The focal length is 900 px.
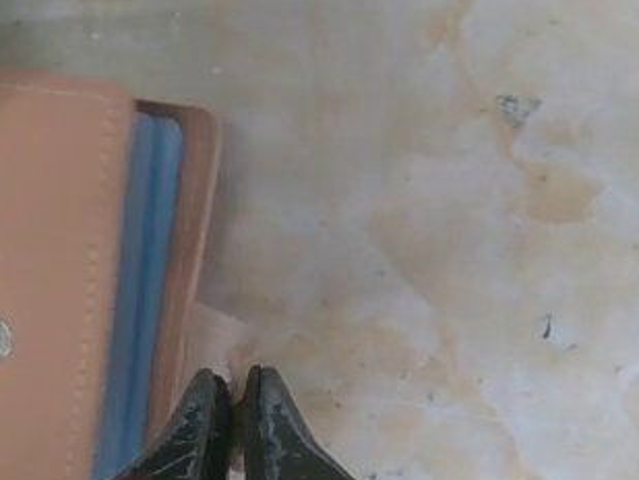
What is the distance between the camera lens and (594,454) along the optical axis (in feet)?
0.809

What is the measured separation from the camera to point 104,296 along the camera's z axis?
169mm

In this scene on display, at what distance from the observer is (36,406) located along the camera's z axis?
0.553ft

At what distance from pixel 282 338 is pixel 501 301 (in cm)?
5.8

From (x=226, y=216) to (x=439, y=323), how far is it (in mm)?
62

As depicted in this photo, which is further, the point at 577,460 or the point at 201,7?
the point at 577,460

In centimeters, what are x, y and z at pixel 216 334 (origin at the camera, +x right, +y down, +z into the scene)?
(-2.6, 2.4, 22.2)

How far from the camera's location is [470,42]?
22.5 cm

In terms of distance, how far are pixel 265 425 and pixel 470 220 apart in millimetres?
128

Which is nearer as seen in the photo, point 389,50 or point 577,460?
point 389,50

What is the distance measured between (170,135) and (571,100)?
0.109 meters

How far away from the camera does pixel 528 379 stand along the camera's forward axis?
240 mm

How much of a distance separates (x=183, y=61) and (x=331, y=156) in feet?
0.140

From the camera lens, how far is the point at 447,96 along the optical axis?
0.741 ft

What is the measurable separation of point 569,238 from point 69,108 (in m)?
0.134

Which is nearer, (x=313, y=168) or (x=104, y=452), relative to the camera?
(x=104, y=452)

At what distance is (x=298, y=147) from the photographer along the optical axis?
0.220 m

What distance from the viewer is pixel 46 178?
0.552 ft

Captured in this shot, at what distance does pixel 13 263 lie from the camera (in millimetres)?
169

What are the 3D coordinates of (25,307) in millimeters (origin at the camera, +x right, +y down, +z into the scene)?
(-57, 13, 169)

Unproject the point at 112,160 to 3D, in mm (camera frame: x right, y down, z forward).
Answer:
(-39, -15, 168)

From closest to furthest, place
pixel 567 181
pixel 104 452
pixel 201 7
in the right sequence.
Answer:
pixel 104 452 → pixel 201 7 → pixel 567 181

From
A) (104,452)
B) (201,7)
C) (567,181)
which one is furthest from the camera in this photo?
(567,181)
